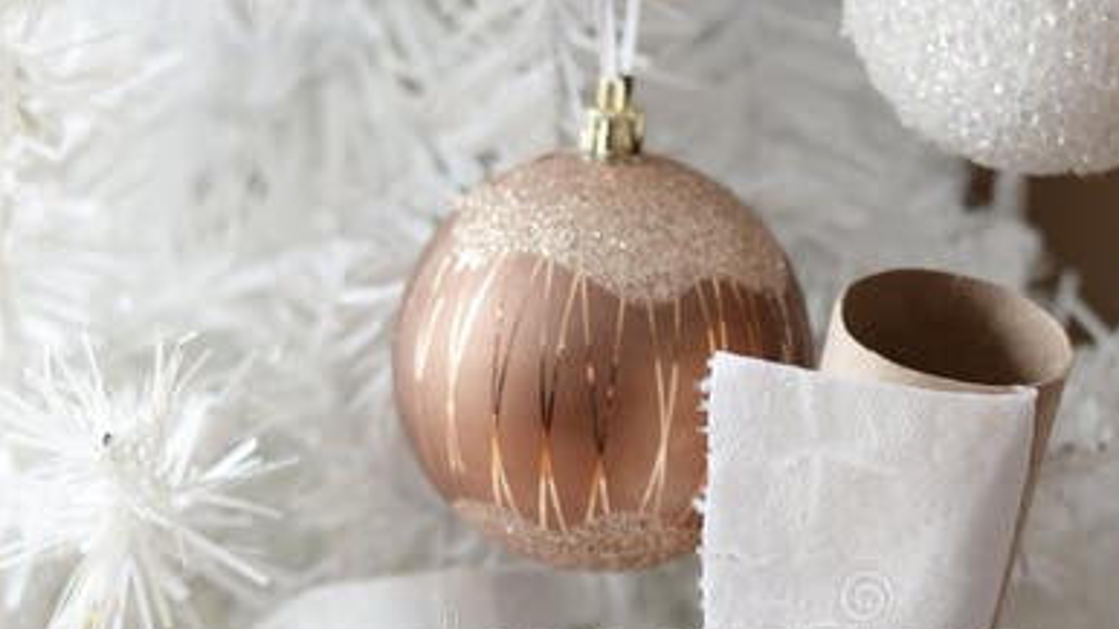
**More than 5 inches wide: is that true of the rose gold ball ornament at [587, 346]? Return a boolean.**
false

